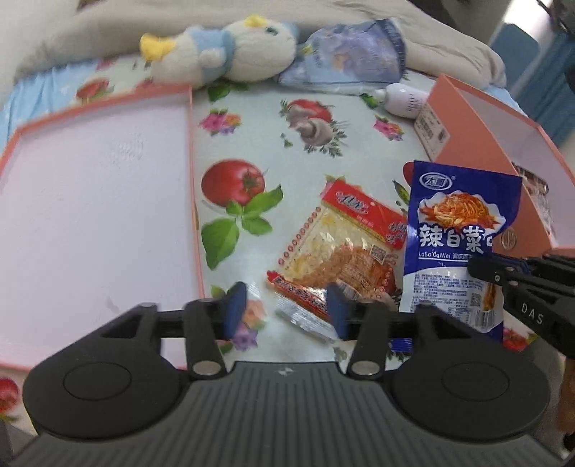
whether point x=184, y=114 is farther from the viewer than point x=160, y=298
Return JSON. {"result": true}
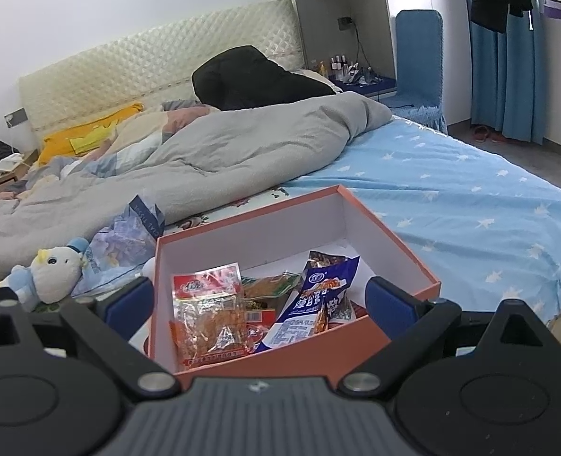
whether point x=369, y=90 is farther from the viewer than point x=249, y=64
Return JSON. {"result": true}
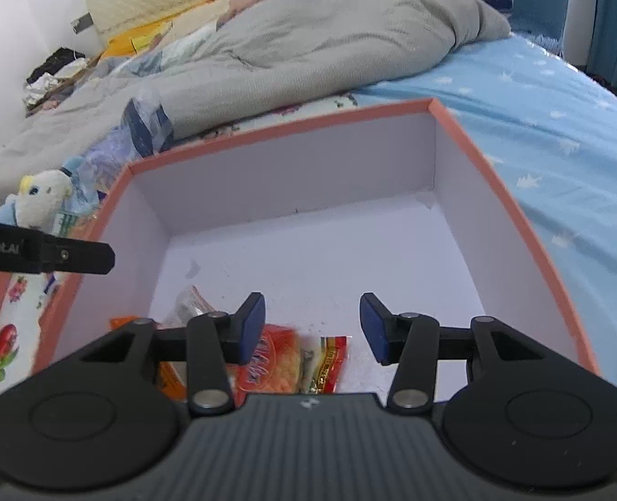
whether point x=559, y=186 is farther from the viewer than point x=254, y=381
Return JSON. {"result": true}
